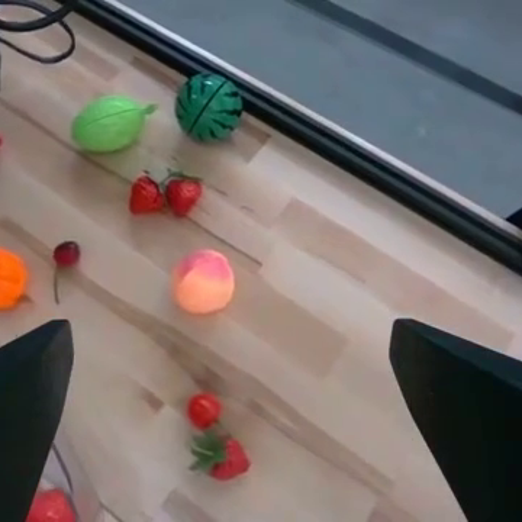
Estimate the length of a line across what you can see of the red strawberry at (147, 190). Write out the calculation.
Physical size ≈ 3.2 cm
Edges: (147, 176), (147, 212)
Size in the image = 212 - 176 = 36 px
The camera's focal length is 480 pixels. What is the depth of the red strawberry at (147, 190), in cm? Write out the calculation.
Depth = focal length · physical size / size in the image = 480 · 3.2 / 36 = 42.7 cm
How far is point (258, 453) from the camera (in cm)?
36.5
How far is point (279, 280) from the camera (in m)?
0.416
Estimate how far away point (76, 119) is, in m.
0.440
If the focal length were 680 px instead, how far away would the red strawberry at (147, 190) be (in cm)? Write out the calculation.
Depth = focal length · physical size / size in the image = 680 · 3.2 / 36 = 60.4 cm
